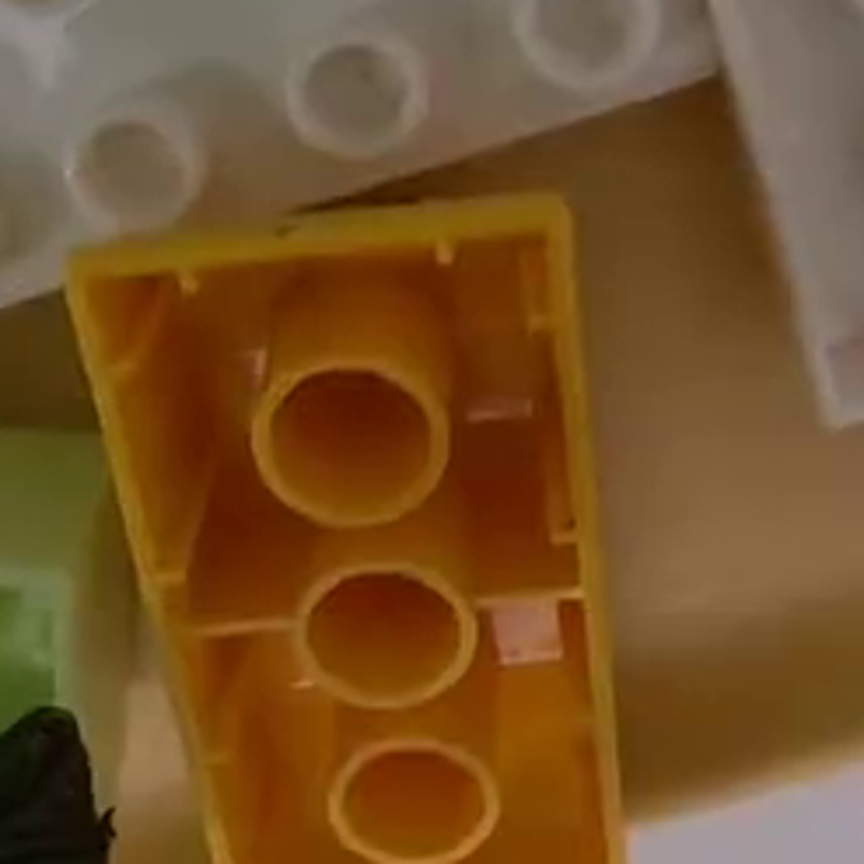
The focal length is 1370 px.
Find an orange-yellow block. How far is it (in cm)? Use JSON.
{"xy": [348, 418], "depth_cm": 9.7}
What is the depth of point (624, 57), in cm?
9.4
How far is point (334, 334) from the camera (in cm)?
9.0
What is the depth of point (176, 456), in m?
0.10
